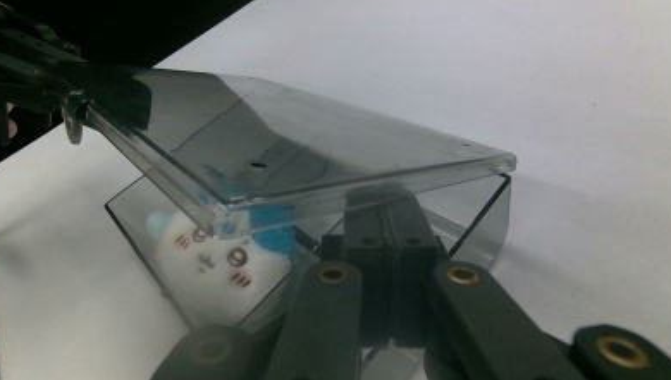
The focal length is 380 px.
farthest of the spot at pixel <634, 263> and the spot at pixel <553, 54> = spot at pixel <553, 54>
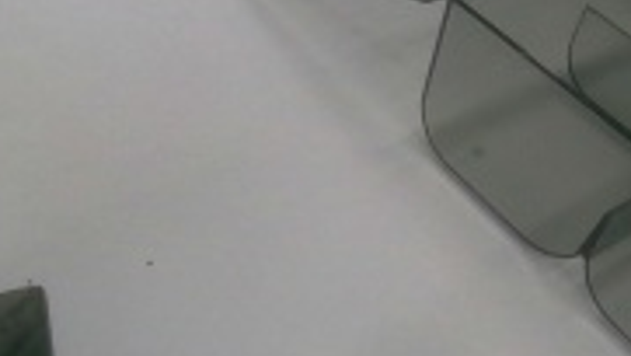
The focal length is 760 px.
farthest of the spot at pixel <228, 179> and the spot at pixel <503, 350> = spot at pixel <228, 179>
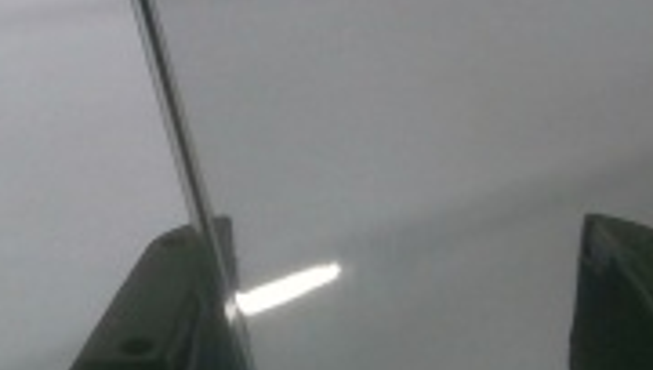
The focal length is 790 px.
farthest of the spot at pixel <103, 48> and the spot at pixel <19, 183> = spot at pixel <103, 48>
